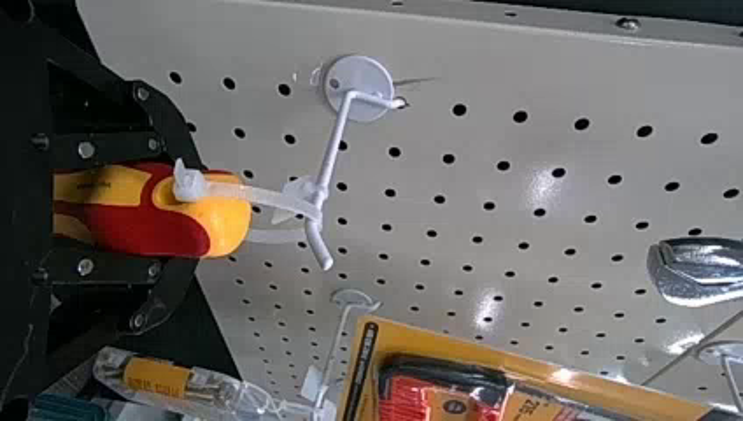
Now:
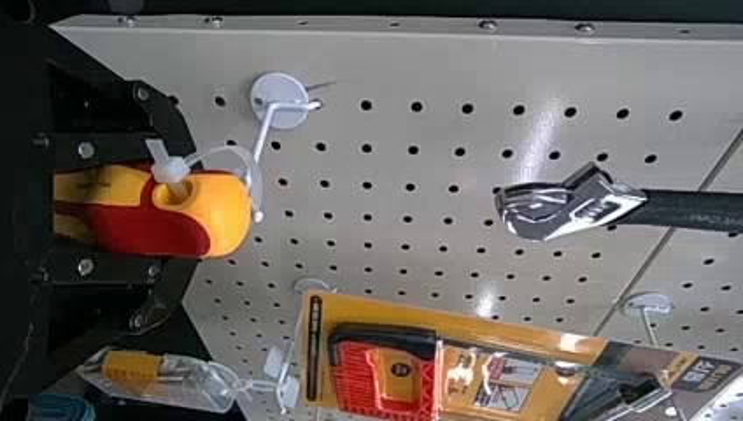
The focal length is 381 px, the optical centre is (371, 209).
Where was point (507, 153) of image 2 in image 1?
[615, 179]
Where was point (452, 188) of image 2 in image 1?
[539, 212]
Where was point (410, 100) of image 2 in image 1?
[514, 109]
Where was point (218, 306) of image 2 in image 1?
[245, 306]
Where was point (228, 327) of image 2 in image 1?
[253, 328]
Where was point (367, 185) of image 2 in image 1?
[439, 199]
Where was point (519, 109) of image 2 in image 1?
[645, 130]
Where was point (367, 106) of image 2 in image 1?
[460, 110]
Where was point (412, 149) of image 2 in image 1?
[502, 165]
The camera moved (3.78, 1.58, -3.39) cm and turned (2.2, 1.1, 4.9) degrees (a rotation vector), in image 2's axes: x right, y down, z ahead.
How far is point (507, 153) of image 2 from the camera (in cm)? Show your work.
Same point in image 1: (615, 179)
Lens distortion: small
Without the rotation = (615, 179) rotated by (-2.2, -1.1, -4.9) degrees = (601, 174)
Shift in x = 601 - 507 = 94 px
Pixels from centre = 601 - 371 = 230 px
Depth = (focal length · move right - pixels from centre · move ahead) / shift = (381 · 3.78 - 230 · (-3.39)) / 94 = (1440.18 - (-779.7)) / 94 = 2219.88 / 94 = 23.6 cm
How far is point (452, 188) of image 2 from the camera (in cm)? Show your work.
Same point in image 1: (539, 212)
Lens distortion: small
Without the rotation = (539, 212) rotated by (-2.2, -1.1, -4.9) degrees = (531, 213)
Shift in x = 531 - 452 = 79 px
Pixels from centre = 531 - 371 = 160 px
Depth = (focal length · move right - pixels from centre · move ahead) / shift = (381 · 3.78 - 160 · (-3.39)) / 79 = (1440.18 - (-542.4)) / 79 = 1982.58 / 79 = 25.1 cm
